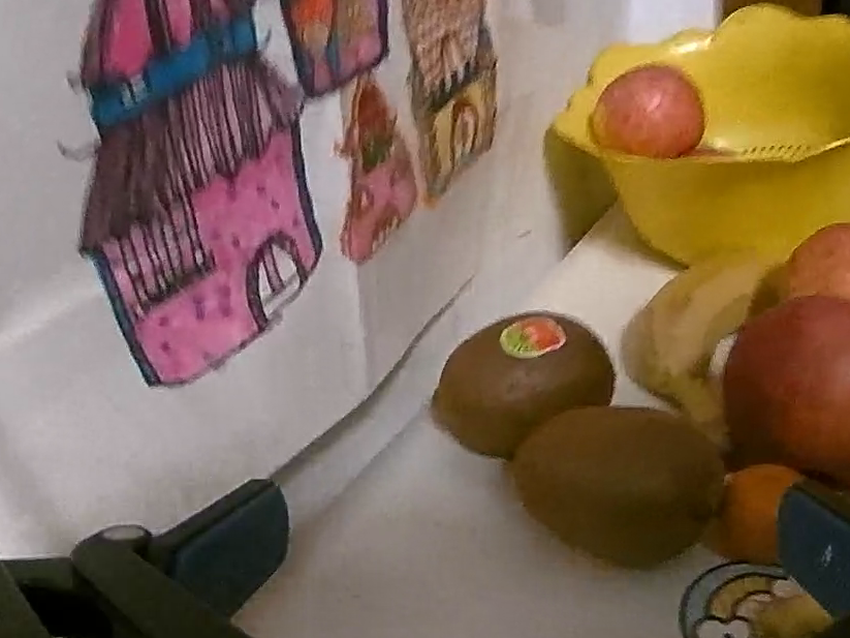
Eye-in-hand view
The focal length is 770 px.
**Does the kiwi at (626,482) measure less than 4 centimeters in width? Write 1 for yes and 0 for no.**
0

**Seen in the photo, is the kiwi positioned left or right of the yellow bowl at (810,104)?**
left

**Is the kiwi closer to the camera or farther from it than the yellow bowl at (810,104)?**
closer

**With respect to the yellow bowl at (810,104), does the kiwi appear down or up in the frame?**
down

